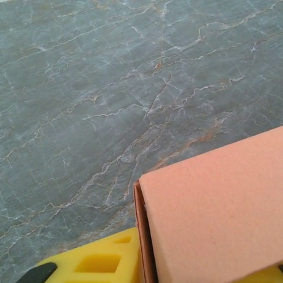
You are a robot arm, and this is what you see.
Question: Looking at this photo, what's the depth of the box seen at (253,204) (meters)?
Answer: 0.063 metres

Question: How far is the box seen at (253,204) displaced sideways from the gripper fingers (meters)?
Answer: right 0.022 metres

Question: Up-down offset from the TCP line to the box seen at (253,204), per the wrist camera (meters)?
Answer: up 0.032 metres

